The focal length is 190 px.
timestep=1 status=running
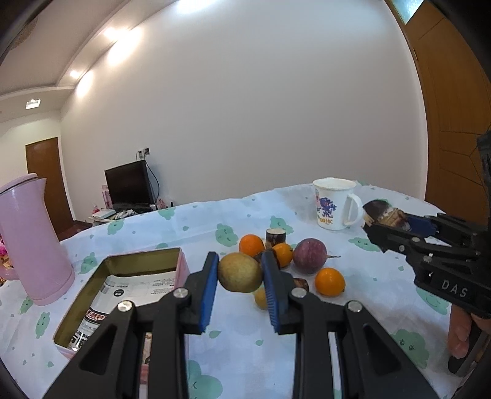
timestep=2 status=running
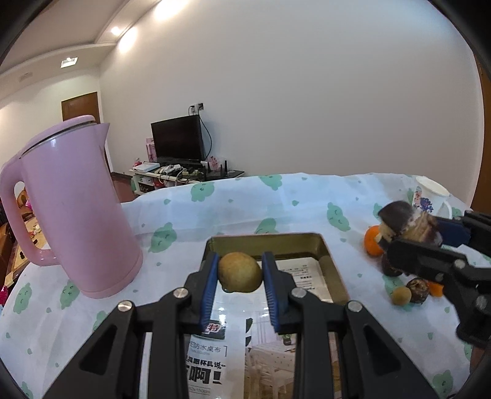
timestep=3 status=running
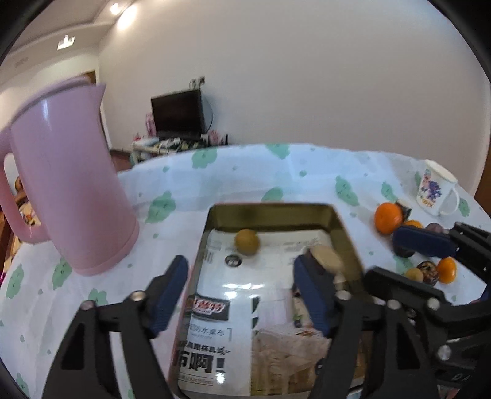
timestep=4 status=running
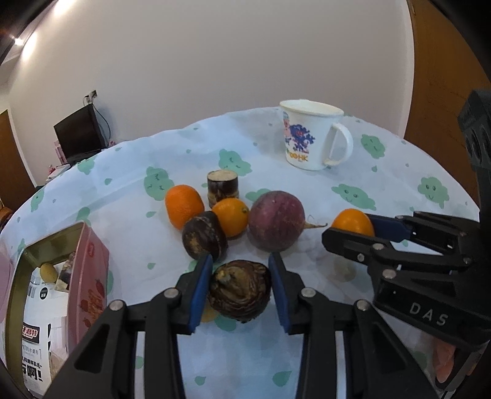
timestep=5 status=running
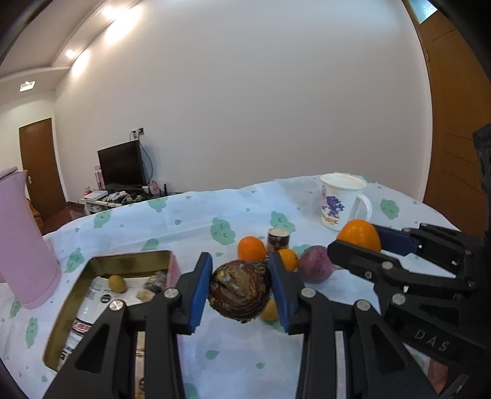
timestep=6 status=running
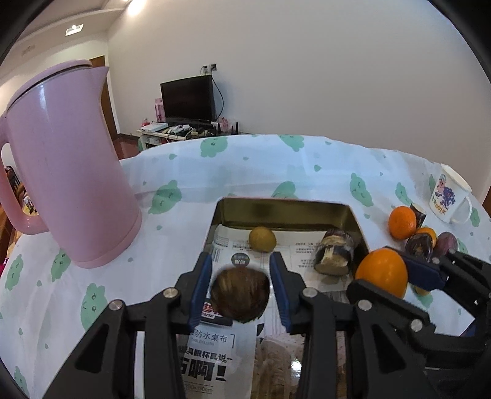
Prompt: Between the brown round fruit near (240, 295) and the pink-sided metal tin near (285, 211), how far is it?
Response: 12.8 cm

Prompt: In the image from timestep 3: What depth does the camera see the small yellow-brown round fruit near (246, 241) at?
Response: 20.2 cm

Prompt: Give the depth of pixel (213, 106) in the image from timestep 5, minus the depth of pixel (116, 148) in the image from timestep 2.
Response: -165.6 cm

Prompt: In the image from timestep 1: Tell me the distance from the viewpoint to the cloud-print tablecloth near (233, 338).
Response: 16.5 cm

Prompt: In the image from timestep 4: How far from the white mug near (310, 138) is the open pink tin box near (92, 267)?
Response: 30.1 cm

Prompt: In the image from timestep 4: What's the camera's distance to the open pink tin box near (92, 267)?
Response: 13.0 cm

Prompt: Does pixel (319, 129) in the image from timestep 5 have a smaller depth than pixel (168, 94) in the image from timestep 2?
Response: Yes

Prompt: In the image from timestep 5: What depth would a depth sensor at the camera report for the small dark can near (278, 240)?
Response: 27.3 cm

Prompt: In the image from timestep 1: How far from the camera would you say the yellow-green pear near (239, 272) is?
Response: 10.3 cm

